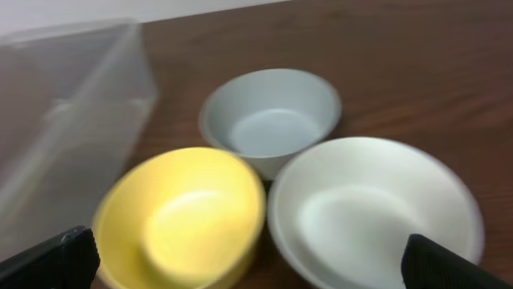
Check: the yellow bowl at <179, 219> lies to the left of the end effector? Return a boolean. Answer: true
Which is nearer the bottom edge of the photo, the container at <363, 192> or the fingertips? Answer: the fingertips
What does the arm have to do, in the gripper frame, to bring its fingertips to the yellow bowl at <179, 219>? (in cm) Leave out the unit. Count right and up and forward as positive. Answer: (-5.6, -10.1, 14.6)
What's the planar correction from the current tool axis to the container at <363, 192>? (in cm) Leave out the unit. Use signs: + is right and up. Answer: (9.2, -7.0)
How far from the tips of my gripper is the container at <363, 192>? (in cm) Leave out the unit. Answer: 18.2
